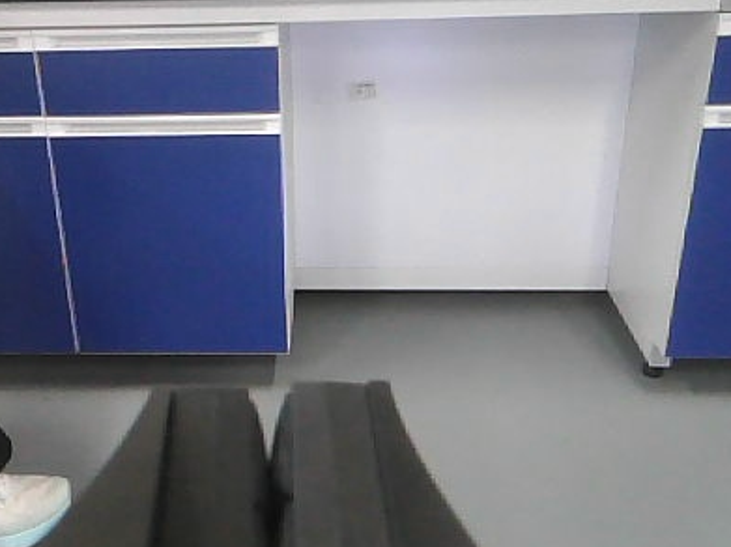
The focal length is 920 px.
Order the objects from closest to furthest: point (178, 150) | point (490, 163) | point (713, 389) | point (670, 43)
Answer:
point (178, 150), point (670, 43), point (713, 389), point (490, 163)

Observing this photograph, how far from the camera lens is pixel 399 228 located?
6.361ft

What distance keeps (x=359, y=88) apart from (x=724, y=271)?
28.45 inches

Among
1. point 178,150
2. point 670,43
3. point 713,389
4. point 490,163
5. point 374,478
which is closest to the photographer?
point 374,478

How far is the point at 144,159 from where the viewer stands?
58.53 inches

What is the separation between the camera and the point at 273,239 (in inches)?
61.64

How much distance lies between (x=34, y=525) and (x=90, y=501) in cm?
134.0

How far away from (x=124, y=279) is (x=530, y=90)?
2.803 ft

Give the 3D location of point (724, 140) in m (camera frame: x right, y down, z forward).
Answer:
(0.554, -0.209, 1.495)

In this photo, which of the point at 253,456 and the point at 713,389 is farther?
the point at 713,389

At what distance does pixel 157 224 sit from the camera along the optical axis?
1.543 metres

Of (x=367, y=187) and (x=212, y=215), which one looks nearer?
(x=212, y=215)

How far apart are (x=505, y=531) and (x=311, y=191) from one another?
794 mm

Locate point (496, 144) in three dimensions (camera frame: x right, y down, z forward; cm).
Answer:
(25.9, -25.8, 185.7)

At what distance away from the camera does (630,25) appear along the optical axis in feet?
5.741

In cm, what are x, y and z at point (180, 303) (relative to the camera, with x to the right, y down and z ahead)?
(-32.8, 5.5, 161.4)

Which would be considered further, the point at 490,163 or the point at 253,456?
the point at 490,163

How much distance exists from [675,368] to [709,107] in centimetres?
54.1

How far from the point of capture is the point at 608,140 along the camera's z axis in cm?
185.9

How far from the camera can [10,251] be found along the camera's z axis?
5.110 ft

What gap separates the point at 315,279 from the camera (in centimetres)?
199.0

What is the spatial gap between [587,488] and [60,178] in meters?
0.980

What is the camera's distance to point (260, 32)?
1.394 m
